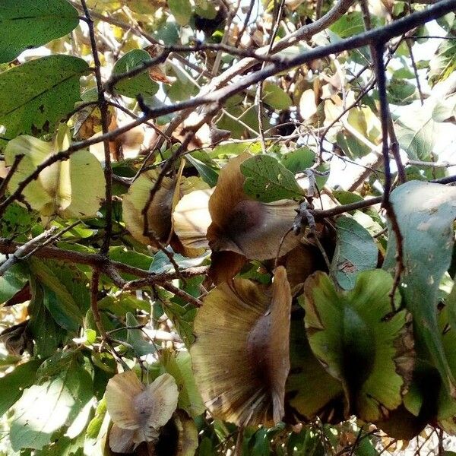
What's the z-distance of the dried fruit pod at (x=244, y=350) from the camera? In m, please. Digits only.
0.318
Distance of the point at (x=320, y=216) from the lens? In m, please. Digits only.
0.355
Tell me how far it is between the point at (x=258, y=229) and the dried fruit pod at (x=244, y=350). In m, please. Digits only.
0.056
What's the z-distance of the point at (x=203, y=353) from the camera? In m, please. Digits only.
0.321
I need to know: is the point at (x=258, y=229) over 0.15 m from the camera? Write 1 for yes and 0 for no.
1
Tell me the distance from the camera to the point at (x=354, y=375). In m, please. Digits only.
0.302
